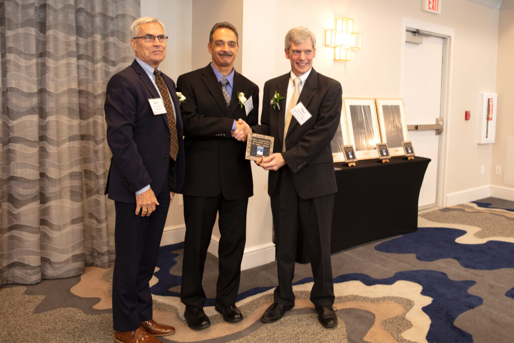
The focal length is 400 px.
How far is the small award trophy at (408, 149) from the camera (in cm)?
435.9
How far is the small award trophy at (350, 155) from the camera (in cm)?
384.4
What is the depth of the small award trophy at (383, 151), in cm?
410.5
